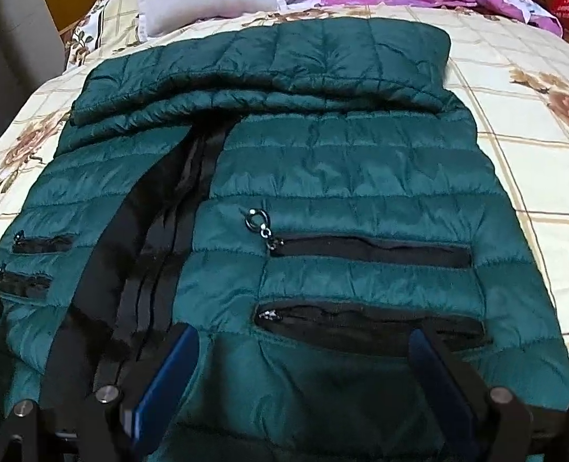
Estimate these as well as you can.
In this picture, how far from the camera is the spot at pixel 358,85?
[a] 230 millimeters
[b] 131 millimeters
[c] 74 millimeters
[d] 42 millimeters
[a] 230 millimeters
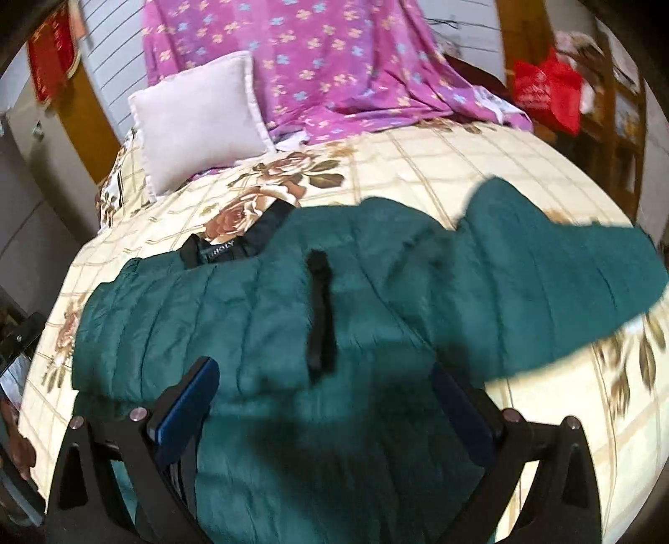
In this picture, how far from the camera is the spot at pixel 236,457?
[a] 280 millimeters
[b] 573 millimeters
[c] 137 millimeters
[c] 137 millimeters
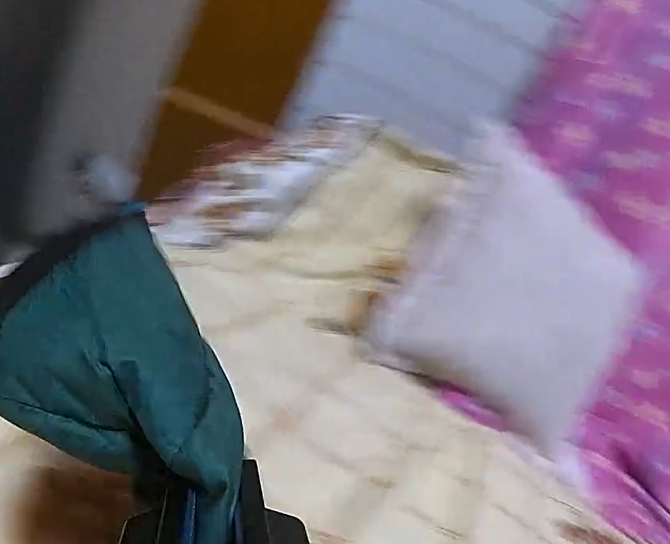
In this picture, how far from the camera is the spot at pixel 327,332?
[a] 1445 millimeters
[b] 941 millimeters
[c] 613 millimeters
[c] 613 millimeters
